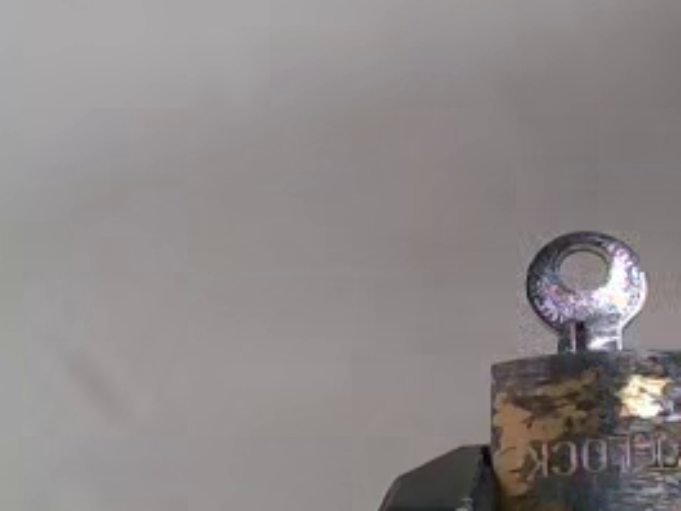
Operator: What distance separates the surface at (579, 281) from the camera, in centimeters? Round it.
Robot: About 10 centimeters.
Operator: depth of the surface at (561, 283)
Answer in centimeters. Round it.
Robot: About 10 centimeters.
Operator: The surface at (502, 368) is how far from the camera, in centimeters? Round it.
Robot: About 10 centimeters.
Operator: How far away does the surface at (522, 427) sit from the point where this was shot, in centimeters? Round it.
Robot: About 9 centimeters.
